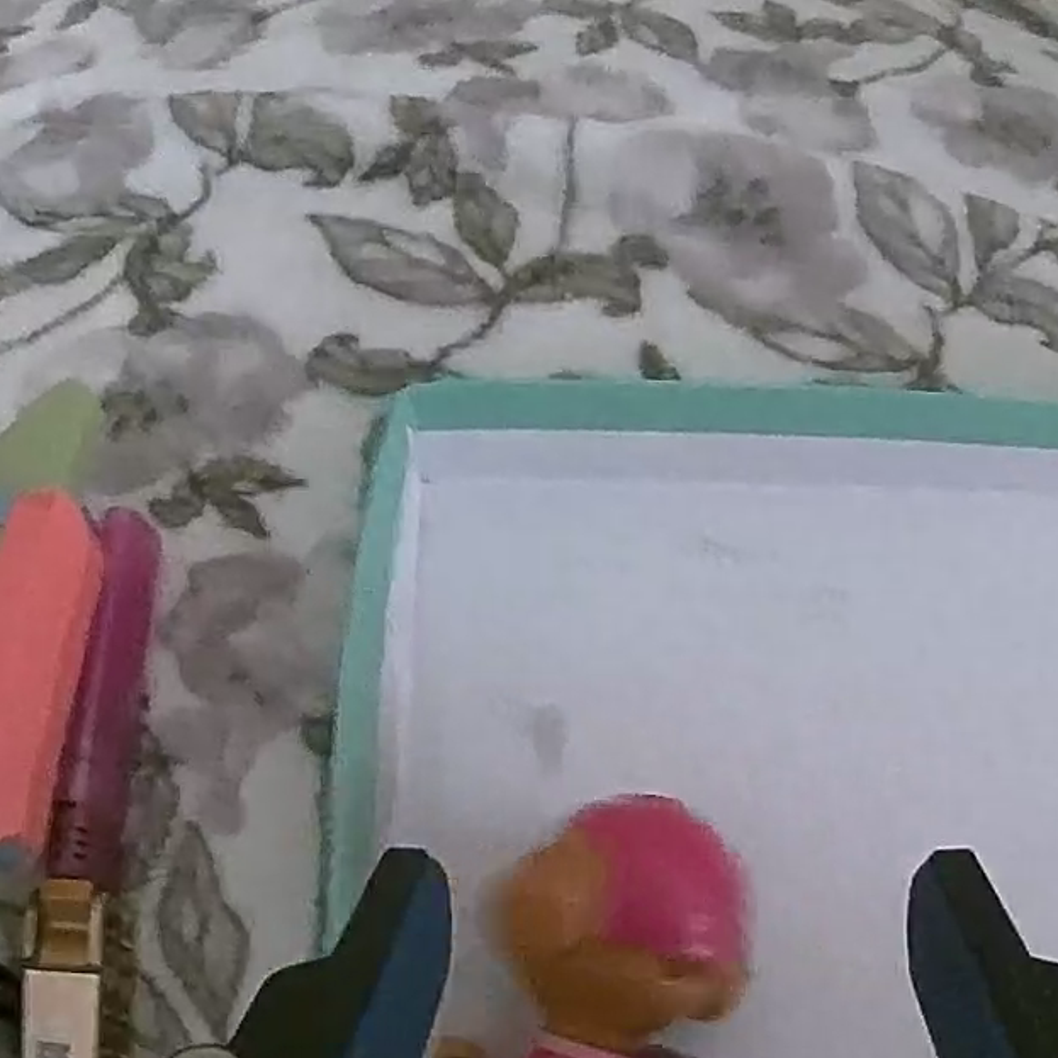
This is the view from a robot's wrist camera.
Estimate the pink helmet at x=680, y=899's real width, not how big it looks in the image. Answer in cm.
Maybe 2.1 centimetres.

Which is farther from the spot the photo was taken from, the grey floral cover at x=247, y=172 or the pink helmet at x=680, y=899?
Looks like the grey floral cover.

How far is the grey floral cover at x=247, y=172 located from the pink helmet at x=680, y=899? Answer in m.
Around 0.241 metres, point to point.

